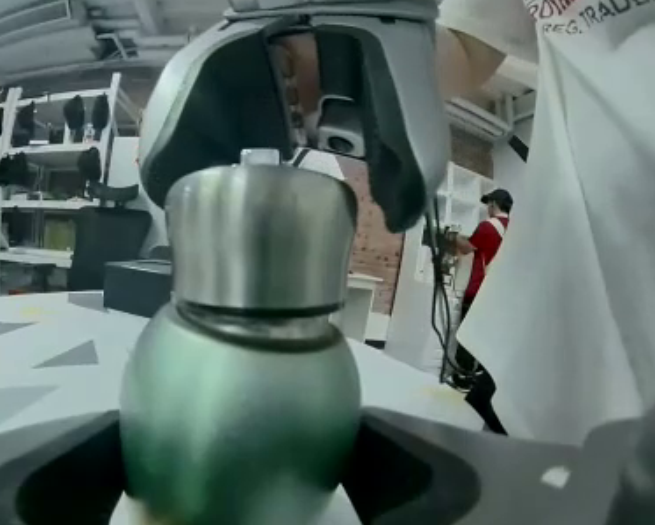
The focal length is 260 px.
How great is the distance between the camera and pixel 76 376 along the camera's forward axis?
0.440 ft

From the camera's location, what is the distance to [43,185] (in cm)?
155.8

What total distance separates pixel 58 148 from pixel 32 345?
7.019 feet

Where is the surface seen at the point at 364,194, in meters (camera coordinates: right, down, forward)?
(0.390, -0.695, 2.793)

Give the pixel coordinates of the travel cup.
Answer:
(237, 404)

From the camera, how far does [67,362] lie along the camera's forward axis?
145mm

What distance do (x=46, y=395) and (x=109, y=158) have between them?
203.1 cm

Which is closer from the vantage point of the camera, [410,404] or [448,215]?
[410,404]

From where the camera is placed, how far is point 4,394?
77mm

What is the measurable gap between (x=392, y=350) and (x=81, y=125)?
3.485 metres

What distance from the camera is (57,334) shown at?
181 mm

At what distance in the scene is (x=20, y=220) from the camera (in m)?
1.346

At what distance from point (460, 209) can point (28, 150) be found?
4.074 m

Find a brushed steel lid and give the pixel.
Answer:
(259,236)

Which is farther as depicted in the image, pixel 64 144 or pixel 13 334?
pixel 64 144

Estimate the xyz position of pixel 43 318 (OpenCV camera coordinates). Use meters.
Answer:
(-0.350, 0.069, 0.201)

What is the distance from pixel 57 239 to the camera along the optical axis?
1.439 metres

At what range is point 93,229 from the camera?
1.244 m
